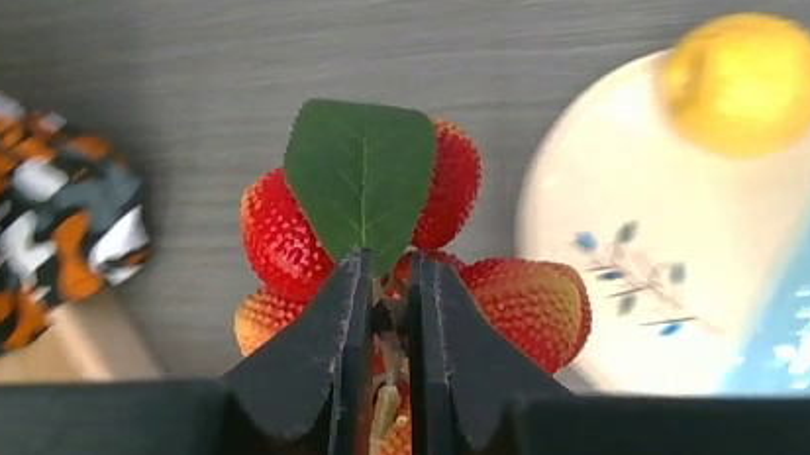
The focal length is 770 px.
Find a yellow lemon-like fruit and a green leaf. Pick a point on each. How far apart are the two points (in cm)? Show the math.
Yellow lemon-like fruit: at (746, 81), depth ≈ 35.4 cm
Green leaf: at (359, 175), depth ≈ 19.6 cm
Difference in the image plane ≈ 17.3 cm
Depth difference = 35.4 - 19.6 = 15.8 cm
Distance = sqrt(difference in the image plane^2 + depth difference^2) = sqrt(17.3^2 + 15.8^2) = 23.4 cm
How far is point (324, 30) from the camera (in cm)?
52.2
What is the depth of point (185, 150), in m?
0.546
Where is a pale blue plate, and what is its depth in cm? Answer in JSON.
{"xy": [765, 283], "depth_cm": 40.4}
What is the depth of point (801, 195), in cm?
40.5
